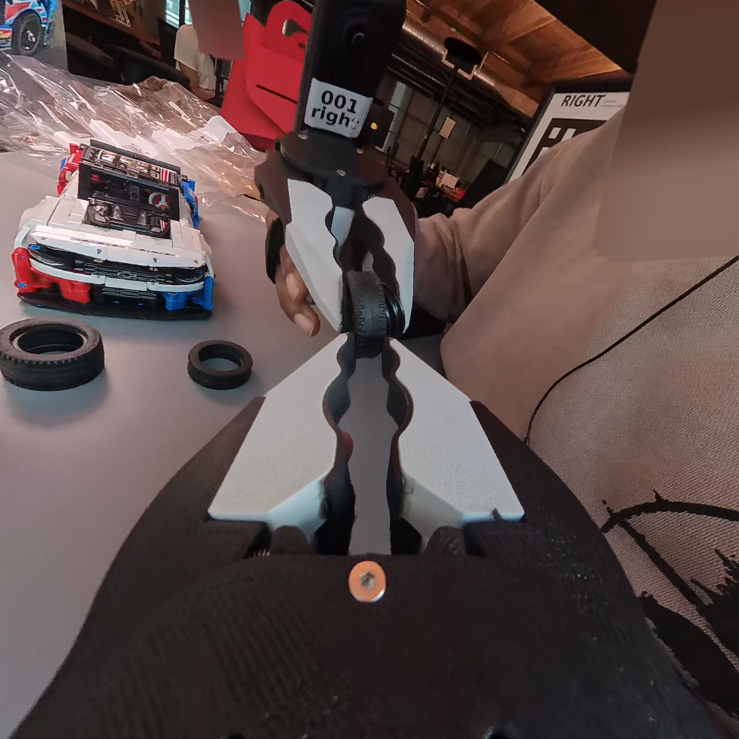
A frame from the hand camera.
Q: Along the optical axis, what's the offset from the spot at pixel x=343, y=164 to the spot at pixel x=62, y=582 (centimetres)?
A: roughly -8.3 centimetres
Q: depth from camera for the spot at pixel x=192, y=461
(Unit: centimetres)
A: roughly 7.5 centimetres
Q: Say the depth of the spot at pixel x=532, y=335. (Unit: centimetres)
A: roughly 25.0 centimetres
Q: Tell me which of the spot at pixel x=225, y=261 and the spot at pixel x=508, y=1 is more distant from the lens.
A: the spot at pixel x=508, y=1
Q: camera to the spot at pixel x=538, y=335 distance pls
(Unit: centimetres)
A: roughly 24.5 centimetres
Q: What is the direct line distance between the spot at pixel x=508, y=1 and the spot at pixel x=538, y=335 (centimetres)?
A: roughly 648.5 centimetres
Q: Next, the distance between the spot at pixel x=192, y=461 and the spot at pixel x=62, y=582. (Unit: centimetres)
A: roughly 10.7 centimetres
